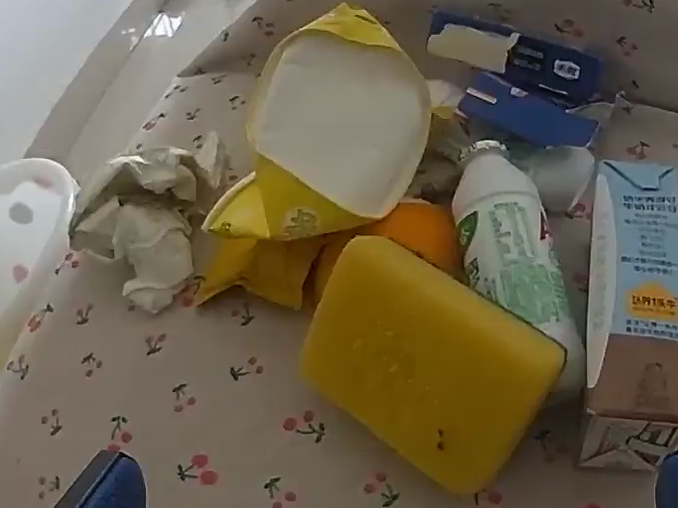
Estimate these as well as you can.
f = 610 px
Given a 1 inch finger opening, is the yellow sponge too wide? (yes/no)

Yes

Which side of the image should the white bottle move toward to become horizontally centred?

Left

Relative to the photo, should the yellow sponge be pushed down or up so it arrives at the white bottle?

Up

